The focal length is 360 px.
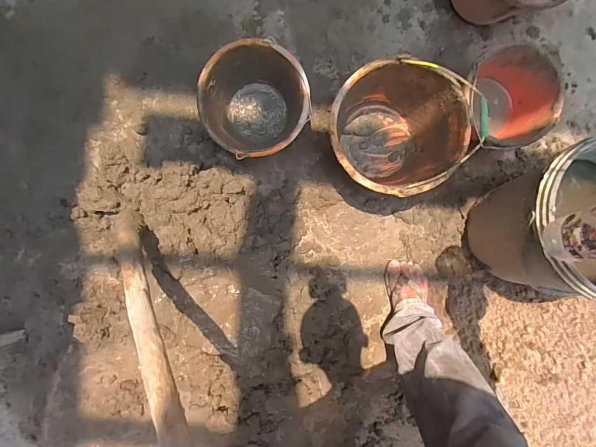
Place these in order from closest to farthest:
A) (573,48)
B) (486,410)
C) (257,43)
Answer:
(486,410)
(257,43)
(573,48)

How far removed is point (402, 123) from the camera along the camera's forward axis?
37.75 inches

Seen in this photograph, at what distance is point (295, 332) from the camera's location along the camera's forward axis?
0.882 meters

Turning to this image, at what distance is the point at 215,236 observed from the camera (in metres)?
0.823

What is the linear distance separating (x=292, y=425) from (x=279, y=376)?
0.168 meters

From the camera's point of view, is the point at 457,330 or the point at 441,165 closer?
the point at 441,165

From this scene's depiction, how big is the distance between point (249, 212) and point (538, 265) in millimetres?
637

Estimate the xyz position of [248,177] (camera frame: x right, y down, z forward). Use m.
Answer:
(-0.129, -0.120, 0.939)

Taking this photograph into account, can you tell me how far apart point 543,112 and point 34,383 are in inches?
56.93

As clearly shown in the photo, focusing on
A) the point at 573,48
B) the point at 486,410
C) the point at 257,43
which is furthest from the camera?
the point at 573,48

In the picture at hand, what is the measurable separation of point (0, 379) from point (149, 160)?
2.178 ft

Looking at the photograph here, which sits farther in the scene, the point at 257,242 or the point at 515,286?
the point at 515,286

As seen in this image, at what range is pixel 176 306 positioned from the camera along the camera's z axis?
83.2 centimetres

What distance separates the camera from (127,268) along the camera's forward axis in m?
0.681

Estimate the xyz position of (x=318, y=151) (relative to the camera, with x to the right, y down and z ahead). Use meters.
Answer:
(0.053, -0.190, 0.957)

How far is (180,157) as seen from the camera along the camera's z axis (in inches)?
36.61

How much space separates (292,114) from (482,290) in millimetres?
672

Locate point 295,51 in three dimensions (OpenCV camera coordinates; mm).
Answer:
(-5, -450, 946)

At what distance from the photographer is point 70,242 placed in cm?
92.0

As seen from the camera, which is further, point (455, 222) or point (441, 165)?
point (455, 222)

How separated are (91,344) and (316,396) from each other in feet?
1.942

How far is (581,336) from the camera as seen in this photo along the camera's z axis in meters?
0.877

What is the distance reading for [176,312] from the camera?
83.3 cm
